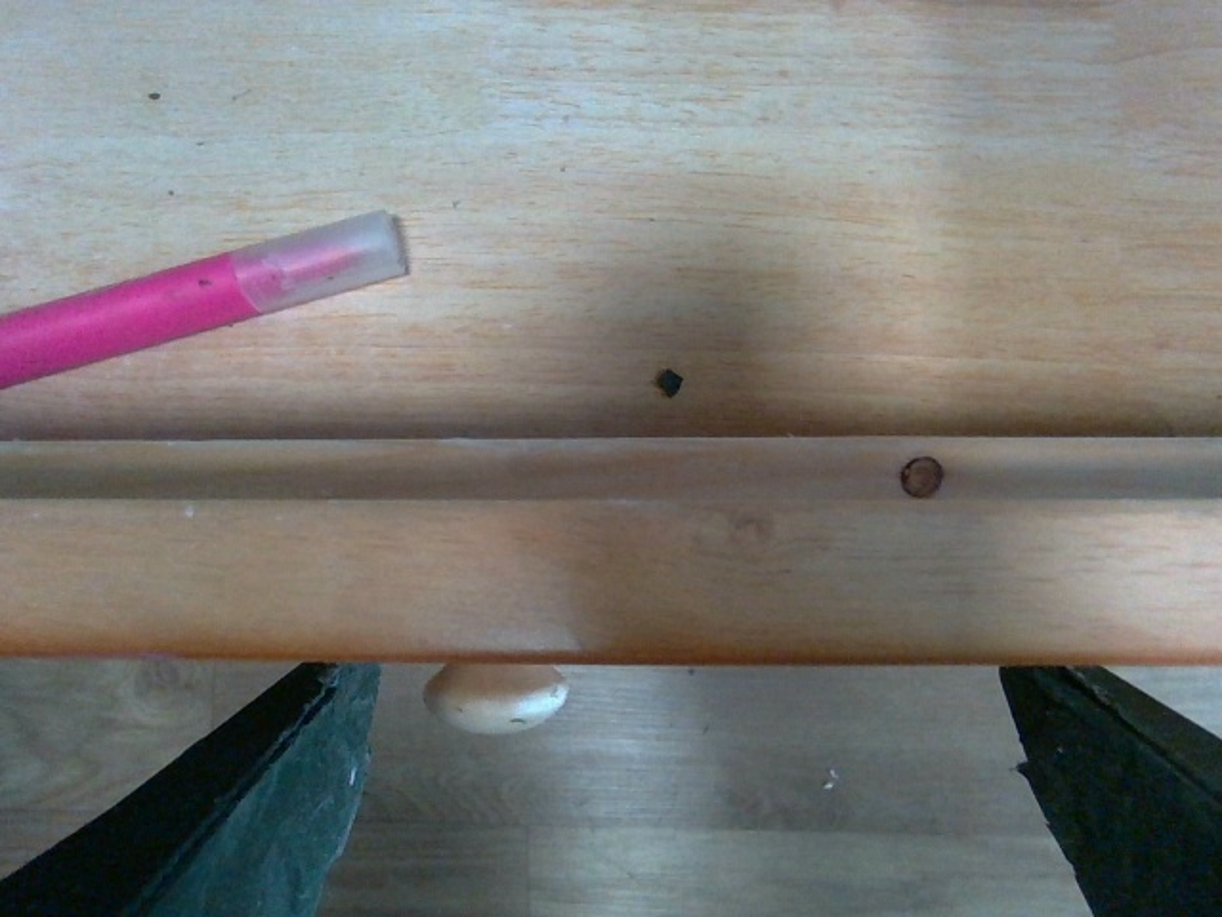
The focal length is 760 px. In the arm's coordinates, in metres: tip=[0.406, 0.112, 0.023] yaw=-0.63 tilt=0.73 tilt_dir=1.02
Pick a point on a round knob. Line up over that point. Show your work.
Round knob: at (499, 696)
Where the gripper would land: (671, 638)
Error right in the picture ≈ -0.027 m
Error up in the picture ≈ -0.010 m
Picture right, in the arm's axes = (cos(yaw), sin(yaw)) = (cos(-0.63), sin(-0.63)) = (0.808, -0.589)
Picture up, in the arm's axes = (-sin(yaw), cos(yaw)) = (0.589, 0.808)
Move = error right × picture right + error up × picture up = -0.027 × (0.808, -0.589) + (-0.010) × (0.589, 0.808) = (-0.028, 0.008) m
Target = tip + move = (0.406, 0.112) + (-0.028, 0.008) = (0.378, 0.120) m
Length of the move = √((-0.028)² + 0.008²) = 0.029 m
Already lined up (within 0.02 m)? 0.029 ≥ 0.02, so no
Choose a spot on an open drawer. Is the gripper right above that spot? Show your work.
Open drawer: at (611, 554)
Where the gripper would land: (671, 638)
Error right in the picture ≈ -0.005 m
Error up in the picture ≈ 0.007 m
Picture right, in the arm's axes = (cos(yaw), sin(yaw)) = (cos(-0.63), sin(-0.63)) = (0.808, -0.589)
Picture up, in the arm's axes = (-sin(yaw), cos(yaw)) = (0.589, 0.808)
Move = error right × picture right + error up × picture up = -0.005 × (0.808, -0.589) + 0.007 × (0.589, 0.808) = (0.000, 0.009) m
Target = tip + move = (0.406, 0.112) + (0.000, 0.009) = (0.406, 0.121) m
Length of the move = √(0.000² + 0.009²) = 0.009 m
Lined up (within 0.02 m)? 0.009 < 0.02, so yes
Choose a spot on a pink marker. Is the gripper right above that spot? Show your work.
Pink marker: at (193, 300)
Where the gripper would land: (671, 638)
Error right in the picture ≈ -0.101 m
Error up in the picture ≈ 0.067 m
Picture right, in the arm's axes = (cos(yaw), sin(yaw)) = (cos(-0.63), sin(-0.63)) = (0.808, -0.589)
Picture up, in the arm's axes = (-sin(yaw), cos(yaw)) = (0.589, 0.808)
Move = error right × picture right + error up × picture up = -0.101 × (0.808, -0.589) + 0.067 × (0.589, 0.808) = (-0.042, 0.114) m
Target = tip + move = (0.406, 0.112) + (-0.042, 0.114) = (0.364, 0.226) m
Length of the move = √((-0.042)² + 0.114²) = 0.121 m
Lined up (within 0.02 m)? 0.121 ≥ 0.02, so no
